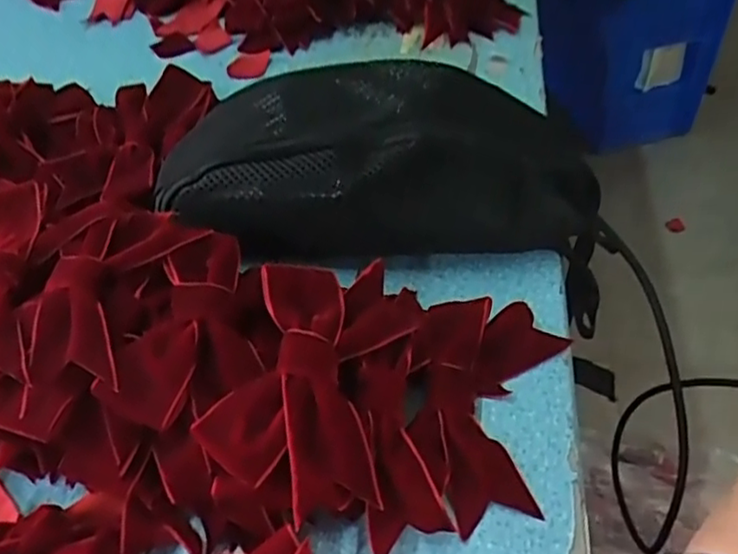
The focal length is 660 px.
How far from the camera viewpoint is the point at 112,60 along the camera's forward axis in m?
0.62

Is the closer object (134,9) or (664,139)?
(134,9)

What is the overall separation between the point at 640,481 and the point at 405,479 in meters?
0.63

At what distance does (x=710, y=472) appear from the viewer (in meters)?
0.96

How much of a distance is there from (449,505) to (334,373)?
87mm

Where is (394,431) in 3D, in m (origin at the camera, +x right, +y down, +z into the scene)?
(0.012, 0.076, 0.324)

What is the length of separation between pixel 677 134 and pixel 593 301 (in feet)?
3.65

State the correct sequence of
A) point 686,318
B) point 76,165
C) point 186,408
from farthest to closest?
point 686,318 > point 76,165 > point 186,408

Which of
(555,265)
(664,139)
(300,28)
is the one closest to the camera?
(555,265)

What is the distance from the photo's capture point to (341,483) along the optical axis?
0.957 feet

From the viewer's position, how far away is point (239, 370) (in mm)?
309

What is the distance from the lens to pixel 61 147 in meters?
0.50

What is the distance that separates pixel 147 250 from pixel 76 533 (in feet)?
0.46

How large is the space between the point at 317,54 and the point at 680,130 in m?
1.08

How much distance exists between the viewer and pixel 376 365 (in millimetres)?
331

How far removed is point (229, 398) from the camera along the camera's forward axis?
0.30m

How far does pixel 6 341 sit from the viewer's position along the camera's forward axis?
30.9 cm

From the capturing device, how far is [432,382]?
1.150ft

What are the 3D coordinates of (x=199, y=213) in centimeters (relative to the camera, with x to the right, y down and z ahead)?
(-10.2, -3.8, 39.9)

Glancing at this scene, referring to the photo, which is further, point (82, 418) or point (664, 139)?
point (664, 139)

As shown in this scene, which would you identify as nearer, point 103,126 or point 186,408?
point 186,408

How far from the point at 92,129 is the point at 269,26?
0.19 meters

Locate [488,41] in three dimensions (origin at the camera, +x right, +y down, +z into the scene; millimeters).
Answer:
(98, -193, 544)
